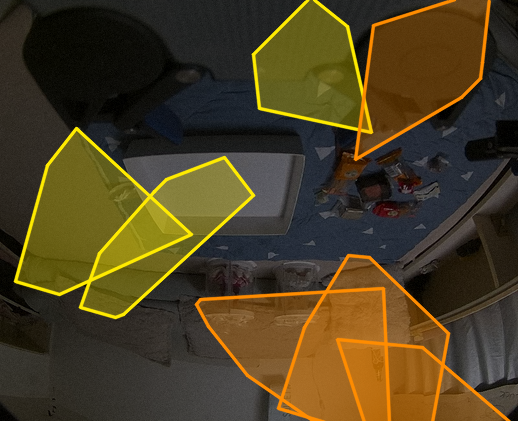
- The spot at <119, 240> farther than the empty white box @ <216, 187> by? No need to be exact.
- 10 inches.
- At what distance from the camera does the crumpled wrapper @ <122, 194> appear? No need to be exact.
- 20 inches.
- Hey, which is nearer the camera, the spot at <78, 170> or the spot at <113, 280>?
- The spot at <78, 170>.
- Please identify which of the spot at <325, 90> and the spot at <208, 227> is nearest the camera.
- The spot at <325, 90>.
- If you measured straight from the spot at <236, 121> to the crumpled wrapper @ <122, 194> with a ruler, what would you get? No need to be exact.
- 13 inches.
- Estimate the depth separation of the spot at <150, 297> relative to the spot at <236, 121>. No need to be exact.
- 24 inches.
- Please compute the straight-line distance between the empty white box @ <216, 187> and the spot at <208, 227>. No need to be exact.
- 5 inches.
